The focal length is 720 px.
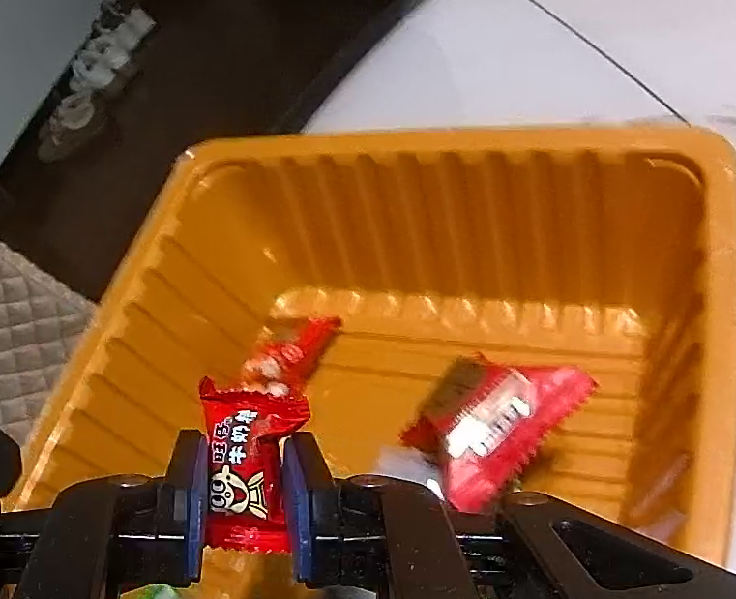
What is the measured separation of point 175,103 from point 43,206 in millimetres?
466

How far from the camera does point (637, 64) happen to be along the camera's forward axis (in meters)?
0.341

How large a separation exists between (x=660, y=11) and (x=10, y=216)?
187.7 centimetres

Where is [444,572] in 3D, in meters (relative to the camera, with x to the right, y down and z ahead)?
(0.009, 0.030, 0.075)

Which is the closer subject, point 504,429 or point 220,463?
point 220,463

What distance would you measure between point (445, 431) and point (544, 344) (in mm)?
74

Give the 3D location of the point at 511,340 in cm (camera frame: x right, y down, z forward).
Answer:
(5.4, 1.5, 27.0)

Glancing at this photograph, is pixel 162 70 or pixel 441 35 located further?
pixel 162 70

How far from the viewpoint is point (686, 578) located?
7.3cm

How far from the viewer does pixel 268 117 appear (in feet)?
5.565

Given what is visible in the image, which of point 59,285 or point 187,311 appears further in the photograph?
point 59,285

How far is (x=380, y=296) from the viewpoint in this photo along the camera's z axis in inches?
11.83

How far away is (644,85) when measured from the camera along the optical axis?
331 mm

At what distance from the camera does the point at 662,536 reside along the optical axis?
167mm

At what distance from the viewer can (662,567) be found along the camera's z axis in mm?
76

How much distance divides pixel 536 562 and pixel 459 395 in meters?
0.137

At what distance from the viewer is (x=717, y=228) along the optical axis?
19.3 cm

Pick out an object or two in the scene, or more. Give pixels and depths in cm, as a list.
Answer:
- red packet (498,420): 20.2 cm
- tray (721,284): 18.3 cm
- white table (730,43): 32.9 cm
